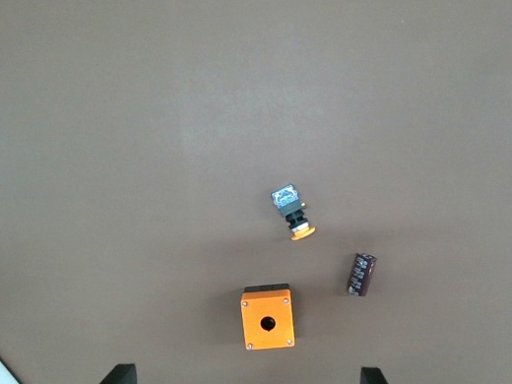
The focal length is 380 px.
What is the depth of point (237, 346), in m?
0.62
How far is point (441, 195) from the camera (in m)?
0.57
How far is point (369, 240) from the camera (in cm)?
58.8
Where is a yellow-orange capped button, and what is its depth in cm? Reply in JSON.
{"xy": [291, 212], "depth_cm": 55.4}
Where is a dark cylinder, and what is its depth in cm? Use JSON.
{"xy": [359, 274], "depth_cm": 57.4}
